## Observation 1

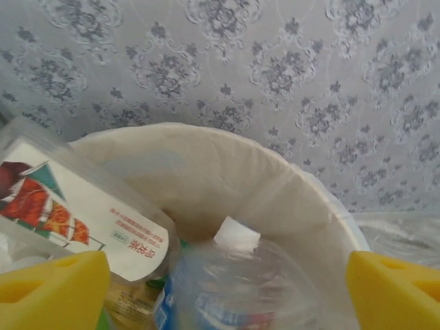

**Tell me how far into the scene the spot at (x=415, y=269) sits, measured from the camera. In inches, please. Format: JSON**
{"result_in": 2.9}

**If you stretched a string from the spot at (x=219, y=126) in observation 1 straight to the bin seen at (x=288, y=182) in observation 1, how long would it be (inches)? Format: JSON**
{"result_in": 6.1}

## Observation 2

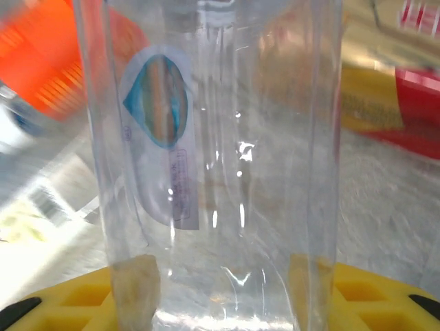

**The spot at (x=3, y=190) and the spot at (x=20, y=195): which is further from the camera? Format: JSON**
{"result": "spot at (x=3, y=190)"}

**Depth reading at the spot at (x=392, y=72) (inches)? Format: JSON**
{"result_in": 4.5}

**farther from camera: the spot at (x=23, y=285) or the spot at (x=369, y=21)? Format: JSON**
{"result": "spot at (x=23, y=285)"}

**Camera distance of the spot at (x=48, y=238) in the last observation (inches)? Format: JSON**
{"result_in": 5.5}

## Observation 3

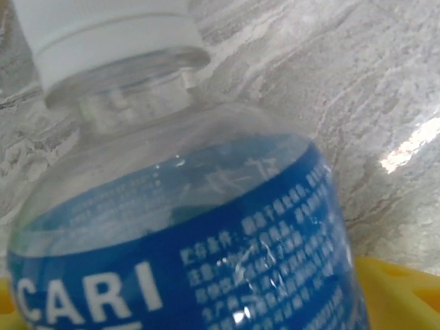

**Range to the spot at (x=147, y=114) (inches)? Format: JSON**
{"result_in": 3.5}

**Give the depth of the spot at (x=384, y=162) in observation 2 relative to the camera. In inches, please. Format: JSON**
{"result_in": 6.8}

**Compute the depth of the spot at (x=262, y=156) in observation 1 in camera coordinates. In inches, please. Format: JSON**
{"result_in": 8.0}

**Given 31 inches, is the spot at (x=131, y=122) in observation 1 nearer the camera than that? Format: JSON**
{"result": true}

